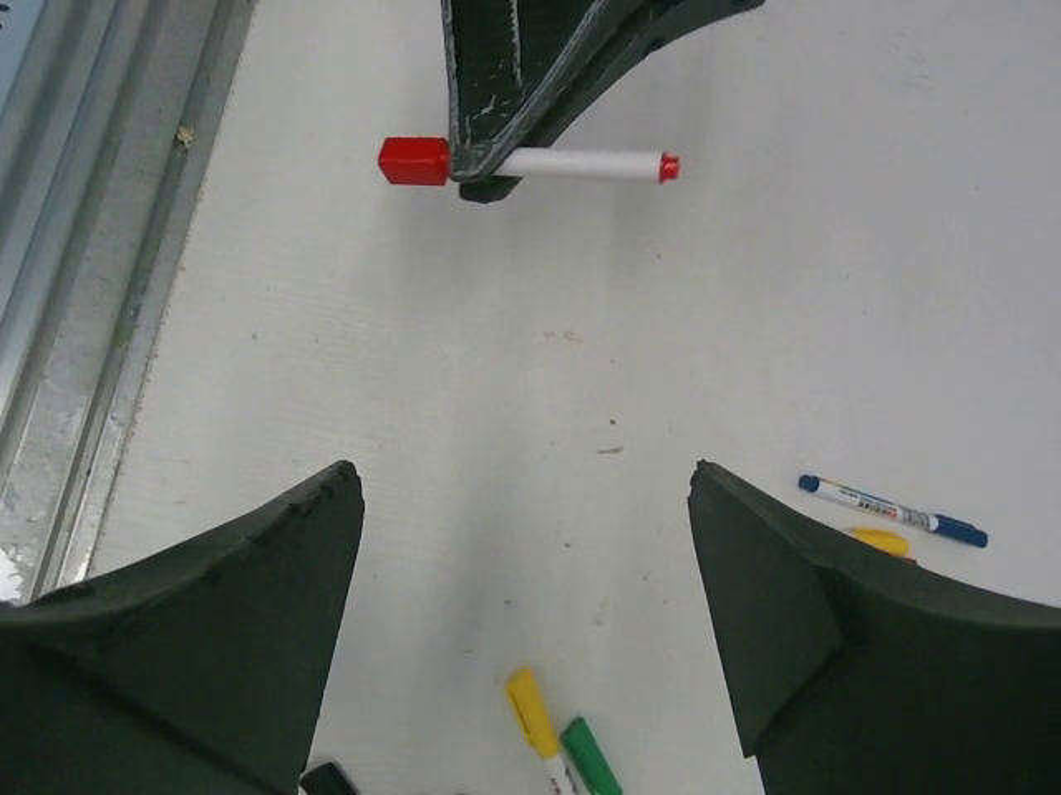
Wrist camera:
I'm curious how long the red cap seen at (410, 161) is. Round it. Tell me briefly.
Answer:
It's about 1 in long.
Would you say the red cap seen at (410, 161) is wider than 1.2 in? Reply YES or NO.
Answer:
NO.
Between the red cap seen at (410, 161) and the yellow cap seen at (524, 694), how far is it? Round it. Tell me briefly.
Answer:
10 in or so.
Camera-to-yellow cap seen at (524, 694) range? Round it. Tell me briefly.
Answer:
12 in, roughly.
